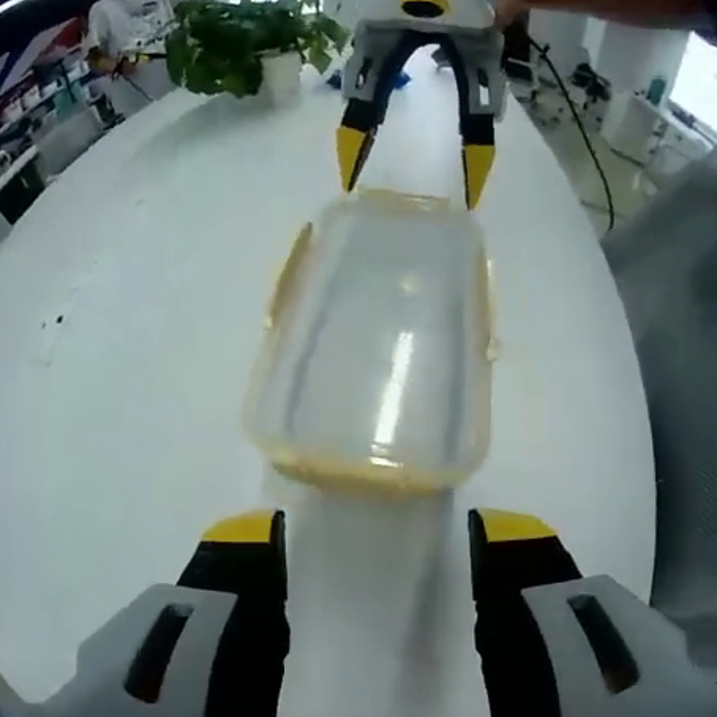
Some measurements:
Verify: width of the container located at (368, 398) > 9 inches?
no

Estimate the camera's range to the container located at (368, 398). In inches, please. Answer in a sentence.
It's roughly 8.6 inches from the lens.

